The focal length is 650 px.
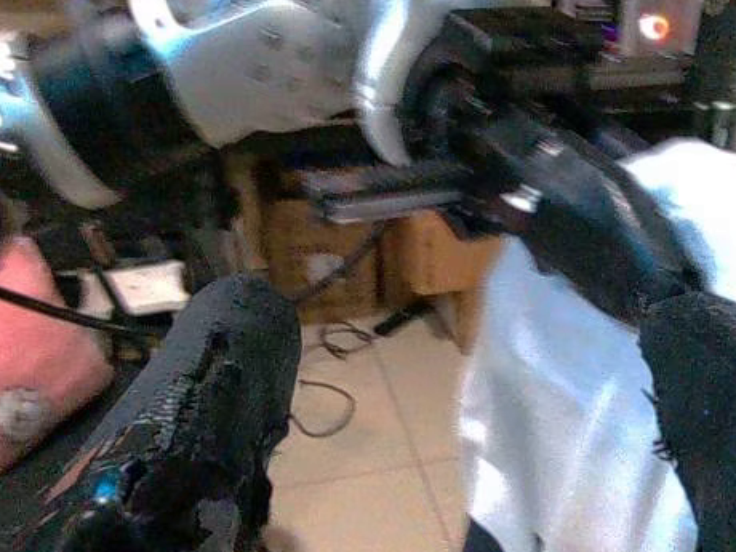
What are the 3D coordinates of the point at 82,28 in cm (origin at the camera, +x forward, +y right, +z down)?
(21.4, -9.4, -8.2)

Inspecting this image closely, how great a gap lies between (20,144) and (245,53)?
3.26 inches

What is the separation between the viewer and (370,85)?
0.176 meters

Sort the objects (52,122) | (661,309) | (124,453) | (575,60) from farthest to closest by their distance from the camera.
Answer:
(52,122), (575,60), (661,309), (124,453)

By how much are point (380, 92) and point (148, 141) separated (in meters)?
0.091

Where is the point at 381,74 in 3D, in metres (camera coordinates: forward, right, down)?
(0.174, 0.004, -0.055)

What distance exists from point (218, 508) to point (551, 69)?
135mm

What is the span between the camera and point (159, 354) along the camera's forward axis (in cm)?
7.6

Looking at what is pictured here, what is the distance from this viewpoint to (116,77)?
0.691 feet

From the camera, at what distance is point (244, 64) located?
0.209 metres

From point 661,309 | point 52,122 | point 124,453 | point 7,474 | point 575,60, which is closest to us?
point 124,453

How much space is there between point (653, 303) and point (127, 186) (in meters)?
0.193

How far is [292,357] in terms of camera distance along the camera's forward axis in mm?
99

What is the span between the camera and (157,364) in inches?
2.93

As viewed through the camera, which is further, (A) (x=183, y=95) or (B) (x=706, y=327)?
(A) (x=183, y=95)

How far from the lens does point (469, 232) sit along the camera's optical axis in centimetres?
17.1

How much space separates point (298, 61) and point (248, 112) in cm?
2.6

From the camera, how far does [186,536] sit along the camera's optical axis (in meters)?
0.065

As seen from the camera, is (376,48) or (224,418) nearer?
(224,418)

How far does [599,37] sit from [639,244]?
3.33 inches

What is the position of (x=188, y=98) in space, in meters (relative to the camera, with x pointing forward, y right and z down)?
(0.216, -0.060, -0.059)

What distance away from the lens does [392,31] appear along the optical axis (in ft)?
0.552

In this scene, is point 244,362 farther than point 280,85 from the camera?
No
